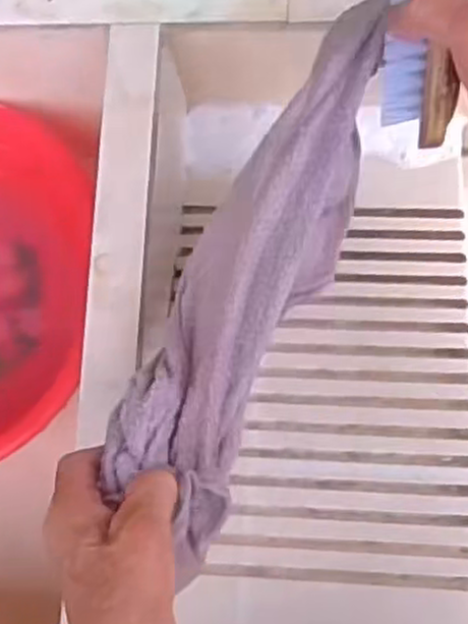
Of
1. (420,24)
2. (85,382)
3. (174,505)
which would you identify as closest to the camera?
(174,505)

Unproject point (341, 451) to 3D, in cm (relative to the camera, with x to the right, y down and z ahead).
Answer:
(7.3, 9.6, 52.6)

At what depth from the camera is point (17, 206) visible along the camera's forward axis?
697 mm

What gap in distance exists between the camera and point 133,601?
31.3 centimetres

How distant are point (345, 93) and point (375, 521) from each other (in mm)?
264

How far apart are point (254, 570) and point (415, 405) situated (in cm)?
16.1

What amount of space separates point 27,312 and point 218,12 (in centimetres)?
29.7

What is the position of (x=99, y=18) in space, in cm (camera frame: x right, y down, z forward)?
(-9.6, -20.6, 57.2)

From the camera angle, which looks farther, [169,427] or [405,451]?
[405,451]

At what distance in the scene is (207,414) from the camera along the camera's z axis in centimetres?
37.3

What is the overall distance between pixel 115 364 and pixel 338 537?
18.2 centimetres

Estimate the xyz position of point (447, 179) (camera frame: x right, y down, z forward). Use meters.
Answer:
(0.169, -0.103, 0.629)

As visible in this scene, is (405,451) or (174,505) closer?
(174,505)

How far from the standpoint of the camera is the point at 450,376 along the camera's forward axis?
0.55 m

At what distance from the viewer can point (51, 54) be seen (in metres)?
0.60

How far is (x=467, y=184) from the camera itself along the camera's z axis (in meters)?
0.62

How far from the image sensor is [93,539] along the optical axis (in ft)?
1.08

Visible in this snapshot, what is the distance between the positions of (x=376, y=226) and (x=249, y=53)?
0.16m

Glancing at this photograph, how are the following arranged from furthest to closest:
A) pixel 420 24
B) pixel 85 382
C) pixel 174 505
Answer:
pixel 85 382, pixel 420 24, pixel 174 505

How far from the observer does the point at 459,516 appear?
492 millimetres

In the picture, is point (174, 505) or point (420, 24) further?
point (420, 24)

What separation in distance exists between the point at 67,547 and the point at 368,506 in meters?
0.23

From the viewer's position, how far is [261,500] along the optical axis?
1.662ft
